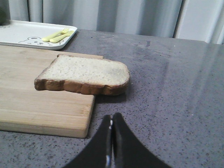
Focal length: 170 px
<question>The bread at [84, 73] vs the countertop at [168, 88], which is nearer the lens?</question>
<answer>the bread</answer>
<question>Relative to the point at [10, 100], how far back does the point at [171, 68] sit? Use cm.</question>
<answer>19.2 cm</answer>
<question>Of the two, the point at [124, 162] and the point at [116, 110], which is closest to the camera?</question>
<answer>the point at [124, 162]</answer>
